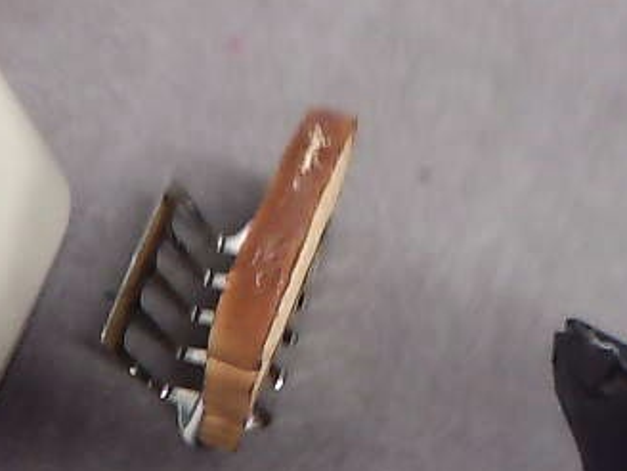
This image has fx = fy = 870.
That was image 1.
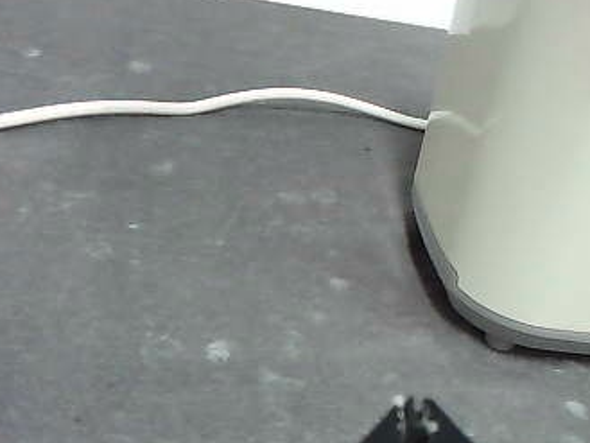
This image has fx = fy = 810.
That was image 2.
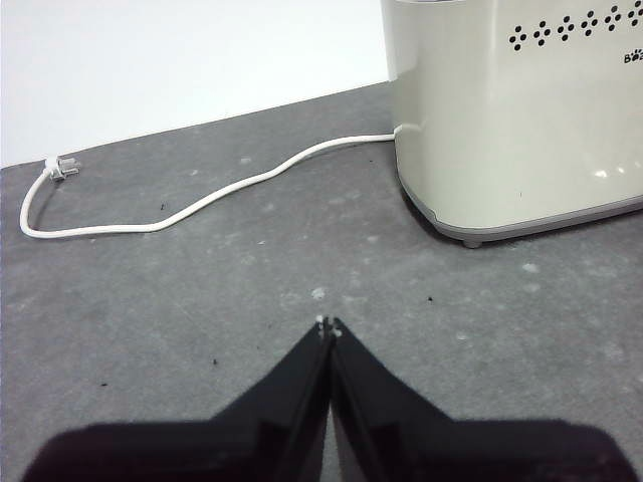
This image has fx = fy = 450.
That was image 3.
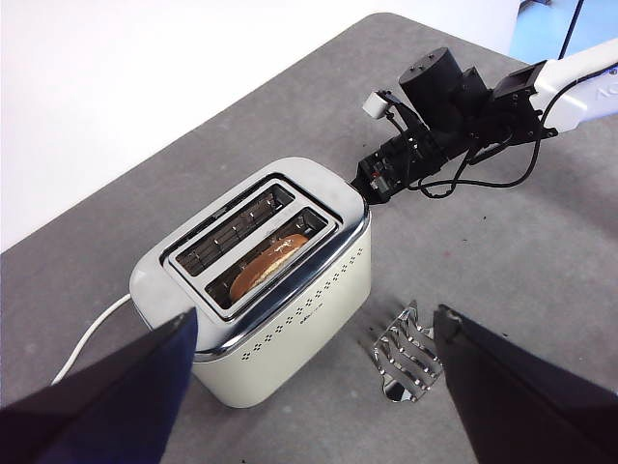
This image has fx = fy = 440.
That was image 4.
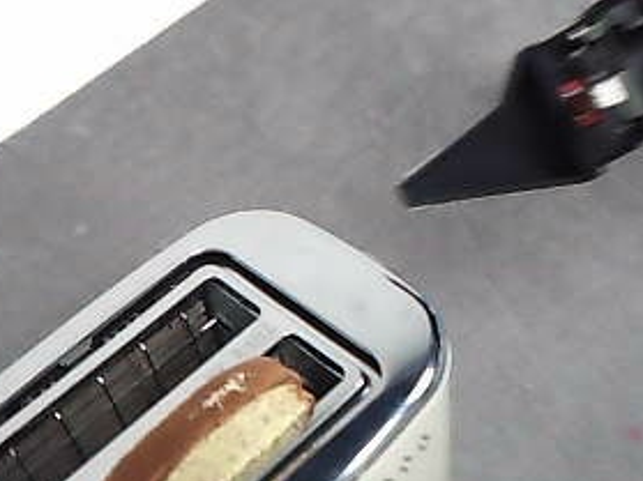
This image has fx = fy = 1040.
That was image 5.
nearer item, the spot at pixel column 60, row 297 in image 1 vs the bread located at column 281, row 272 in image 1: The bread located at column 281, row 272 in image 1.
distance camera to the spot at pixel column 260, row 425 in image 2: 0.291 metres.
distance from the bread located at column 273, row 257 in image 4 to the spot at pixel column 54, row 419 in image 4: 0.370 metres.
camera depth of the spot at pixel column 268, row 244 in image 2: 0.396 metres.
